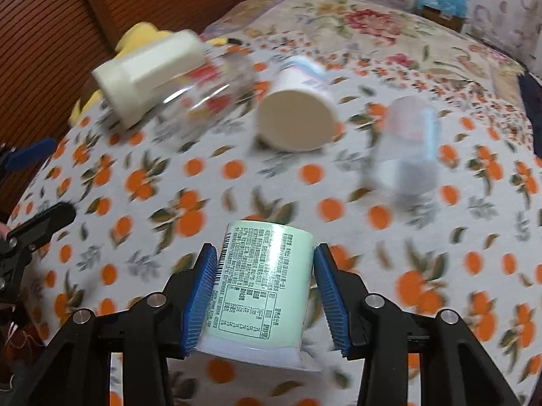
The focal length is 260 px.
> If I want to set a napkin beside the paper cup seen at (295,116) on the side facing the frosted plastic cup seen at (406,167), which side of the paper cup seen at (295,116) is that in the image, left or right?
Right.
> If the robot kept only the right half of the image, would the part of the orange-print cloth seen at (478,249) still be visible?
Yes.
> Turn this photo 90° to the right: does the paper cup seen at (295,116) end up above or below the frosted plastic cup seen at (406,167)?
Above.
